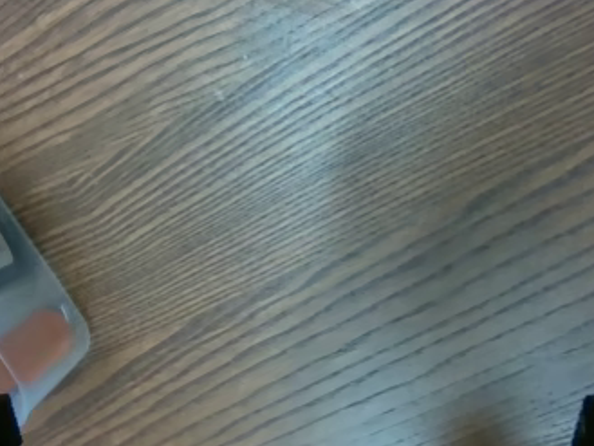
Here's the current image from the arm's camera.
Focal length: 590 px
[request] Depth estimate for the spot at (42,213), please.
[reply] The camera is 0.300 metres from the spot at (42,213).
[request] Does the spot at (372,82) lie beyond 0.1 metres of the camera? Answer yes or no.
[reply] yes
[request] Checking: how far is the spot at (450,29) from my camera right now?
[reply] Roughly 0.247 metres from the viewpoint.
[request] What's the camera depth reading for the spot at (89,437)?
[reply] Close to 0.330 metres.
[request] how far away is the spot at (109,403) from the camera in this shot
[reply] It's roughly 0.322 metres from the lens.
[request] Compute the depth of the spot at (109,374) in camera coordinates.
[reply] I'd estimate 0.317 metres.
